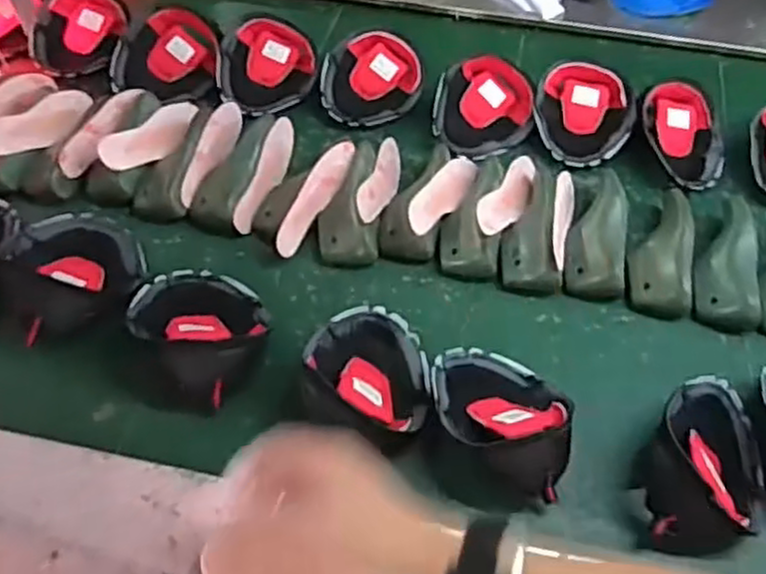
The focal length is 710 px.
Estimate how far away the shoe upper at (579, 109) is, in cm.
96.6
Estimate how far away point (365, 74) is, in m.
0.966
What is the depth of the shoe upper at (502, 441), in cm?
68.1
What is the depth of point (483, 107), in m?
0.946
